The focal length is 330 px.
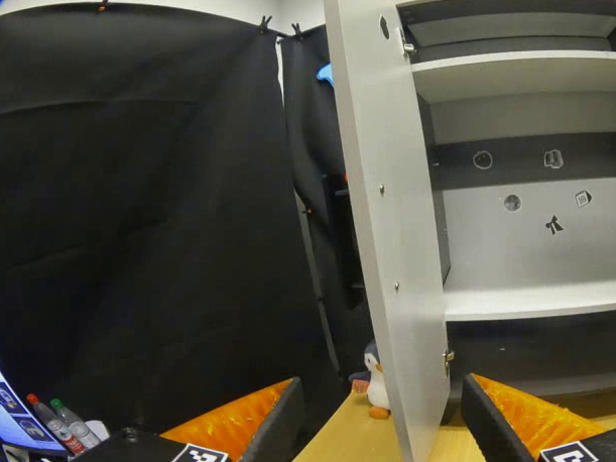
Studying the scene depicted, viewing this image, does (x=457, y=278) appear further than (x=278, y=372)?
No

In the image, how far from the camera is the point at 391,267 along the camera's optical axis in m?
0.28

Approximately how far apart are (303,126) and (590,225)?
1019 millimetres

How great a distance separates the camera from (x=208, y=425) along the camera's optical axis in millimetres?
99

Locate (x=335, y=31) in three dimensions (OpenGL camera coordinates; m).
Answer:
(0.010, 0.201, -0.237)

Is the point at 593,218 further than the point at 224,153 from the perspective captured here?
No

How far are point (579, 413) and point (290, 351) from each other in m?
0.97

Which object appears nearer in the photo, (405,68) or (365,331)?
(405,68)

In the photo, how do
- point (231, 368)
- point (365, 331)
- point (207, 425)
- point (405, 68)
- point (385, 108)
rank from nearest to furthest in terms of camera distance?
1. point (207, 425)
2. point (385, 108)
3. point (405, 68)
4. point (231, 368)
5. point (365, 331)

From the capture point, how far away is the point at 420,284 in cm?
36.6

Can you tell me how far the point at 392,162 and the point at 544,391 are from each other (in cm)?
51.8

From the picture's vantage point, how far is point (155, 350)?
0.81m

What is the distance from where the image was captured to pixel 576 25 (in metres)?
0.38

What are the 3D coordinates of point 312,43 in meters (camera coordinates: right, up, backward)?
(-0.039, 0.858, -1.115)

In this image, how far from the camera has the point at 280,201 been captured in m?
1.15

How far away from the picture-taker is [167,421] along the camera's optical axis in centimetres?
76.9

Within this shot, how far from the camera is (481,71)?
16.89 inches

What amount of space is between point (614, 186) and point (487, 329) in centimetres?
51.9

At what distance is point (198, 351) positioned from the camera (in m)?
0.90

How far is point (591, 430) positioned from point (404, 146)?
1.180ft

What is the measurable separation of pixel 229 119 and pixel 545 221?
0.99m

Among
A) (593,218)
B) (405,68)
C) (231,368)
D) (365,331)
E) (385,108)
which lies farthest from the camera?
(365,331)

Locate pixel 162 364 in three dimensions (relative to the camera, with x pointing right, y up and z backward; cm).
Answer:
(-45.7, -42.6, -81.2)
